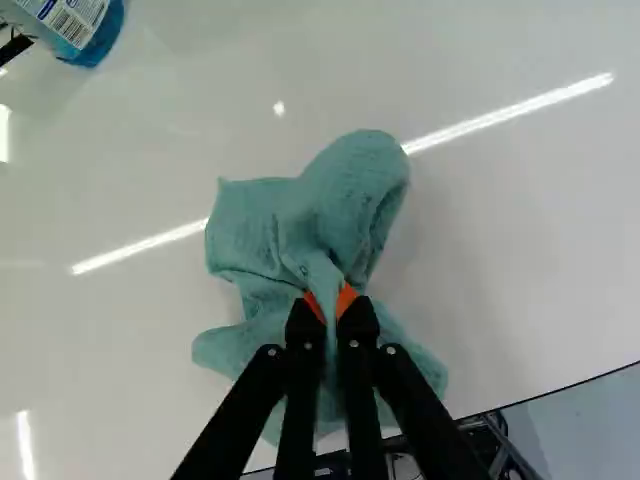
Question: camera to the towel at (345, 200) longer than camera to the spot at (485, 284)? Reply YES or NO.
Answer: NO

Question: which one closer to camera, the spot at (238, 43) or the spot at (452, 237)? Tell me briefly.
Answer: Going with the spot at (452, 237).

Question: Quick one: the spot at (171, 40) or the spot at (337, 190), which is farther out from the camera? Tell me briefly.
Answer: The spot at (171, 40), I'd say.

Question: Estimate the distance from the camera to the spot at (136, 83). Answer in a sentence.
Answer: It's about 10.8 in away.

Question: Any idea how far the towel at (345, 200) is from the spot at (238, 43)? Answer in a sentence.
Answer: They're about 10.0 in apart.

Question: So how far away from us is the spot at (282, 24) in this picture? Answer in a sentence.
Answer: It's 9.9 in away.

